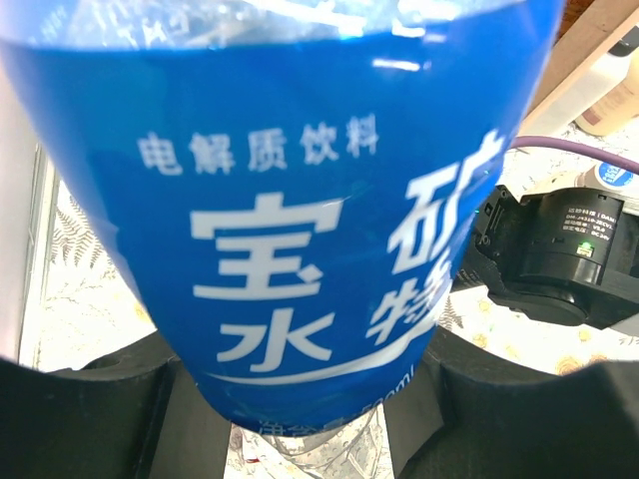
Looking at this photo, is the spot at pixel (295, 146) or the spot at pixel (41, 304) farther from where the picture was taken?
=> the spot at pixel (41, 304)
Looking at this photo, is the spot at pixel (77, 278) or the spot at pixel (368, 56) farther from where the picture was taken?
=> the spot at pixel (77, 278)
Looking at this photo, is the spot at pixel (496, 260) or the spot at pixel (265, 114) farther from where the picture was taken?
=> the spot at pixel (496, 260)
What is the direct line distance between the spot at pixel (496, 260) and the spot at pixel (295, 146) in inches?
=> about 9.9 in
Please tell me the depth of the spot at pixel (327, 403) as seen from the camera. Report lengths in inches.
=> about 3.1 in
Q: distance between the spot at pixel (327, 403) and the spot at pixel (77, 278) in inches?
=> about 18.4 in
